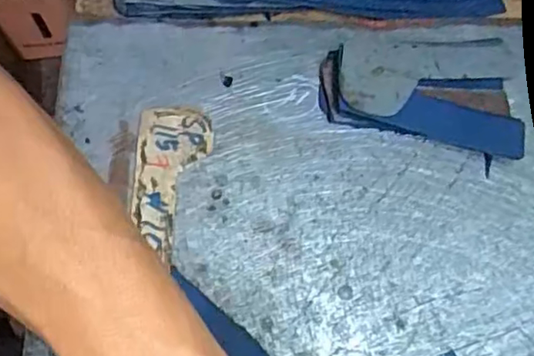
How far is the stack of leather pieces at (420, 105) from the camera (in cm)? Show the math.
Edges: (318, 90), (523, 135)
Real size ≈ 16.1 cm
Size in the image = √((523 - 318)² + (135 - 90)²) = 210 px
Focal length ≈ 600 px
Depth = focal length · real size / size in the image = 600 · 16.1 / 210 = 46.0 cm
